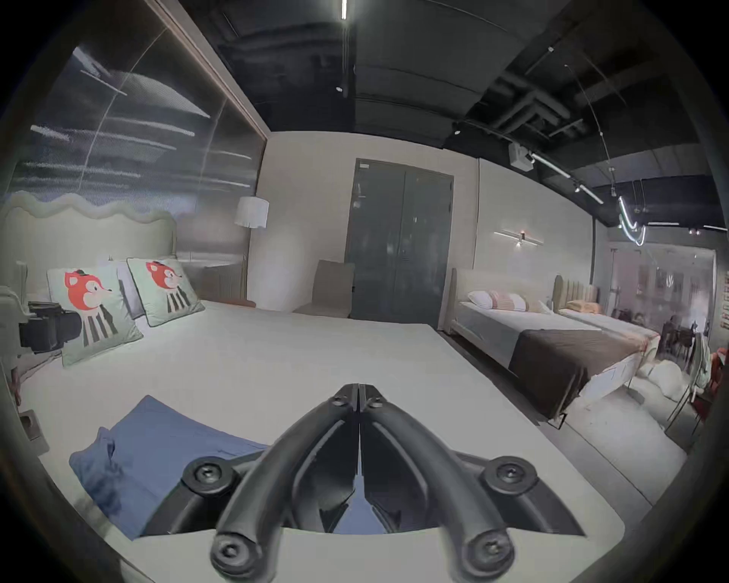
the spot at <222, 241> z-depth: 207 cm
nearest to cam (the spot at <504, 249>|the spot at <202, 418>): the spot at <202, 418>
closest to lens, the spot at <247, 327> or the spot at <400, 240>: the spot at <247, 327>
lens-to-spot at <461, 186> distance: 277 cm
the spot at <510, 161> depth value: 272 cm
d(the spot at <202, 418>, the spot at <504, 249>): 377 cm
